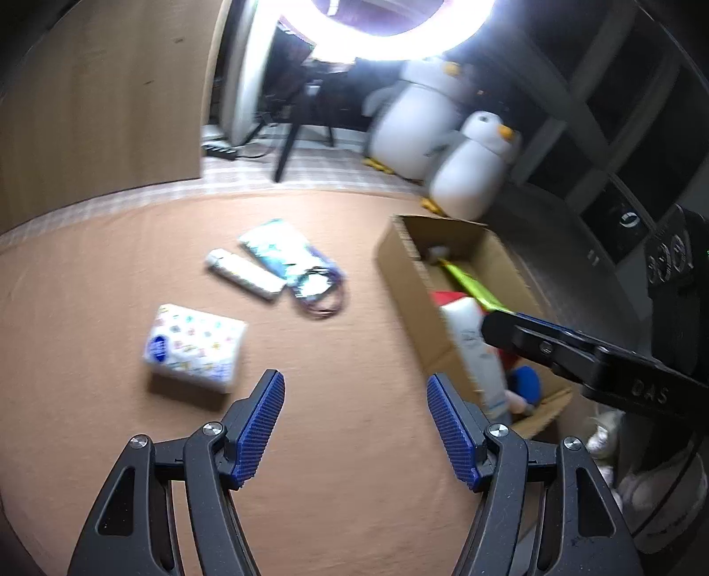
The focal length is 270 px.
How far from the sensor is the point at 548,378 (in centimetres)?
27.3

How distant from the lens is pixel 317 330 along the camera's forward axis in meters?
0.254

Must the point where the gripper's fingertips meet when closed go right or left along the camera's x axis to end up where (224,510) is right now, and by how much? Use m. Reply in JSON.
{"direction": "left", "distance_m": 0.030}

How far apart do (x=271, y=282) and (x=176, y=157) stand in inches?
9.72

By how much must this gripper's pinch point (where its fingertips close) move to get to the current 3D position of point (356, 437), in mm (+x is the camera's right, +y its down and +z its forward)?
(1, 79, 79)

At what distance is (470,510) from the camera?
0.630 feet

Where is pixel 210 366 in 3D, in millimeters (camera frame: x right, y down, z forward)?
(-105, 47, 175)

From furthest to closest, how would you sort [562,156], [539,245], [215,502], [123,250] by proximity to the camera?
[562,156], [539,245], [123,250], [215,502]

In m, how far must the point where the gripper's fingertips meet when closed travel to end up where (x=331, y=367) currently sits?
0.111

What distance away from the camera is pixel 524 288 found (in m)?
0.311

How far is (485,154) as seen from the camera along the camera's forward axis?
343mm

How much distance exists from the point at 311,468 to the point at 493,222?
578 millimetres

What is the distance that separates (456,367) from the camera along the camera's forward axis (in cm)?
21.3

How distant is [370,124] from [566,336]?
55.4 cm

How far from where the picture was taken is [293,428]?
0.647ft

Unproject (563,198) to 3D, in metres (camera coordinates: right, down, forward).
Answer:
(1.149, -0.574, 1.106)

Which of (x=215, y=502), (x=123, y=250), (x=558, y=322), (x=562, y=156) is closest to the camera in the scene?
(x=215, y=502)

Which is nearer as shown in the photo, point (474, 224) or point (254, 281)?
point (254, 281)

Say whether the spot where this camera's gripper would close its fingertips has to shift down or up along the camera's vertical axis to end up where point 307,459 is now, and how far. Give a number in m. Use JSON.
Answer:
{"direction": "down", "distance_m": 0.089}

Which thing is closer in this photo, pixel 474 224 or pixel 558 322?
pixel 474 224

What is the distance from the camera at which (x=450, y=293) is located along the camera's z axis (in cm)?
28.1

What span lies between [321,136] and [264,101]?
157 mm

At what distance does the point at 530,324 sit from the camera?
0.382 ft

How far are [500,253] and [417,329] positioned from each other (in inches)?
7.31

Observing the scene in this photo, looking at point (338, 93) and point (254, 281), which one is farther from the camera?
point (338, 93)

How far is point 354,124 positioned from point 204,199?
0.364 metres

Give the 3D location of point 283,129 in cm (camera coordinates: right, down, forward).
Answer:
(-14.0, -33.3, 43.8)
